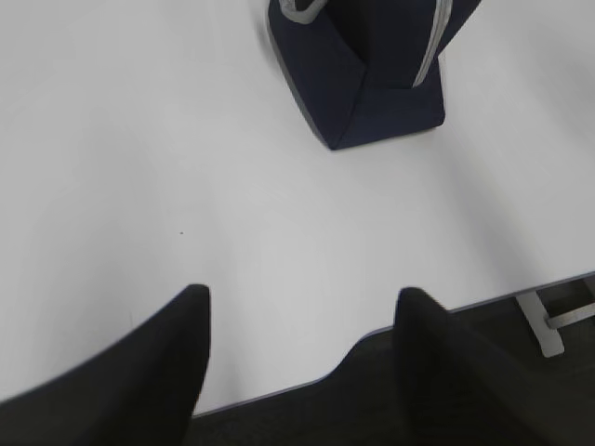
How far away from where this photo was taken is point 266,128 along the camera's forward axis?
51.4 centimetres

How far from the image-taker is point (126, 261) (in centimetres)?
42.2

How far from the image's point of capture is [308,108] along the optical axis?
0.530m

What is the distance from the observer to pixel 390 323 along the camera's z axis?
0.408 metres

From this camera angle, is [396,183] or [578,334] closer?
[396,183]

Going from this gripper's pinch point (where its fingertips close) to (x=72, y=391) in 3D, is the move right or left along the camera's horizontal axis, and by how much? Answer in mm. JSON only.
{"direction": "left", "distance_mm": 35}

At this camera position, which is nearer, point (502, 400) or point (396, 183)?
point (502, 400)

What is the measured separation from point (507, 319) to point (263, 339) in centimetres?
96.9

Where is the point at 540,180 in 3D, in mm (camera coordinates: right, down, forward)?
(265, -30, 504)

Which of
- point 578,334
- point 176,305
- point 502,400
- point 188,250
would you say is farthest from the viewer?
point 578,334

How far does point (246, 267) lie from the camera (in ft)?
1.401

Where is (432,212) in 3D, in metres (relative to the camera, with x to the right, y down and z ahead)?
(0.139, 0.005, 0.472)

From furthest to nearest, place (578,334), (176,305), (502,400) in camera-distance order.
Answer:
(578,334), (176,305), (502,400)

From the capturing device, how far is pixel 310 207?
0.466 meters

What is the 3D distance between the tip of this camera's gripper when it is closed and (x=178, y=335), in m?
0.041

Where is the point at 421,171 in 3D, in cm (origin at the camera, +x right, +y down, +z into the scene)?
(13.5, -4.0, 49.9)

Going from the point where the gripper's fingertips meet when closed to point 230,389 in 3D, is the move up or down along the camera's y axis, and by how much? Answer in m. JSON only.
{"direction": "down", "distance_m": 0.115}

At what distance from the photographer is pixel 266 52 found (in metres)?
0.574

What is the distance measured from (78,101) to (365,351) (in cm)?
40.4

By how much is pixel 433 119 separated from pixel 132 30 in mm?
386

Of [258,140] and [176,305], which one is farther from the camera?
[258,140]

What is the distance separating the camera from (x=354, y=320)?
1.337ft

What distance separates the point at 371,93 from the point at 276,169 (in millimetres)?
125

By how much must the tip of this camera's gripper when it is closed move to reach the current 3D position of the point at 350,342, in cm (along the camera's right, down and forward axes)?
(4.3, 8.5, 27.6)

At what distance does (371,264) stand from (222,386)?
0.566ft

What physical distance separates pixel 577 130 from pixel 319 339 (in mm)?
401

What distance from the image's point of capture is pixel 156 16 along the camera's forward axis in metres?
0.595
